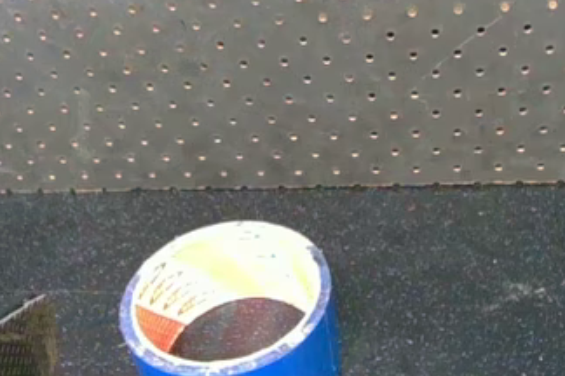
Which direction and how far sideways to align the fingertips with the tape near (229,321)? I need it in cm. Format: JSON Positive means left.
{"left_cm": 4.8}

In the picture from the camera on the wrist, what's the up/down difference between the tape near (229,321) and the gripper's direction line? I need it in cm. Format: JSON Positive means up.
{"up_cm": -15.3}

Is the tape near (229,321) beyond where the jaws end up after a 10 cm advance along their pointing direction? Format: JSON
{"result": true}

